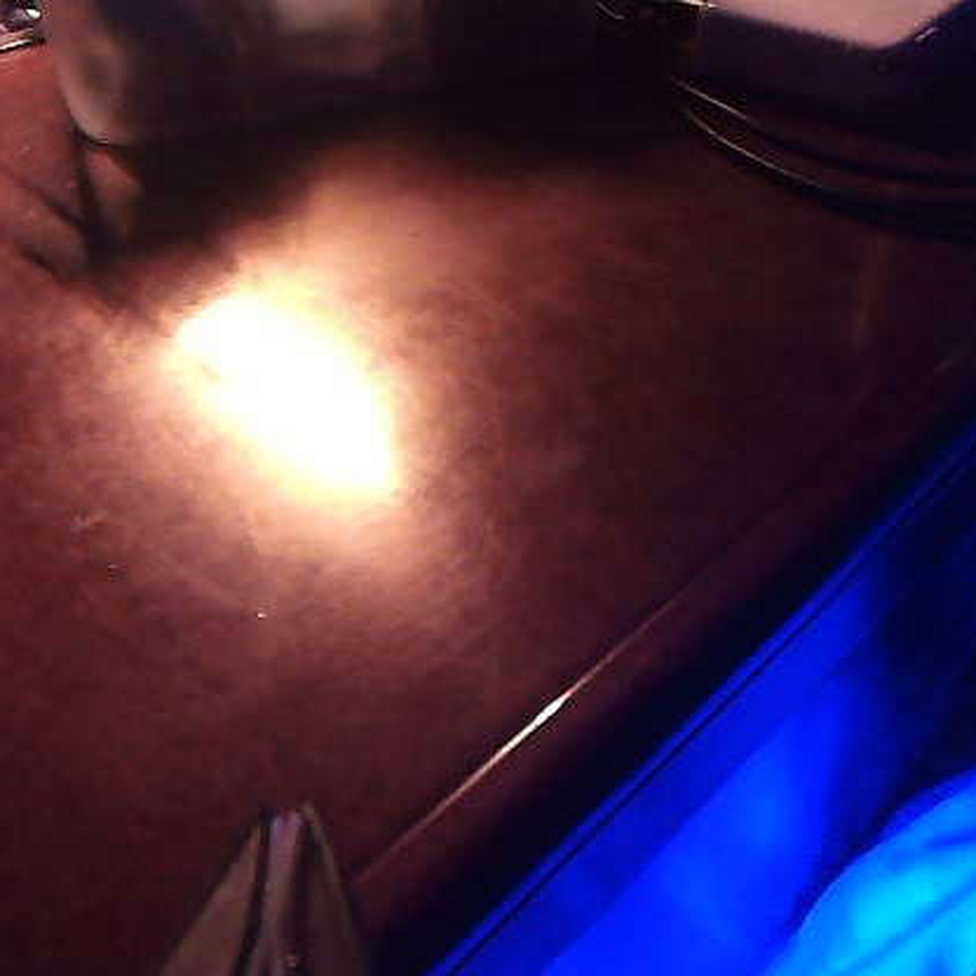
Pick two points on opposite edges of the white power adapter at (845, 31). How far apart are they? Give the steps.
Actual size ≈ 9.0 cm
Edges: (703, 5), (961, 53)
Size in the image = √((961 − 703)² + (53 − 5)²) = 262 px
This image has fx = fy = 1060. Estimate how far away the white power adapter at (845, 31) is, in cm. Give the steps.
Distance = focal length × actual size ÷ size in the image = 1060 × 9.0 ÷ 262 = 36.4 cm
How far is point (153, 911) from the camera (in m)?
0.182
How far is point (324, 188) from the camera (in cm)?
37.6
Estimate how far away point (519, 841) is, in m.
0.190
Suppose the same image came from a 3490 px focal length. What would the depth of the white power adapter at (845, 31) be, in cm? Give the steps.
Distance = focal length × actual size ÷ size in the image = 3490 × 9.0 ÷ 262 = 119.9 cm
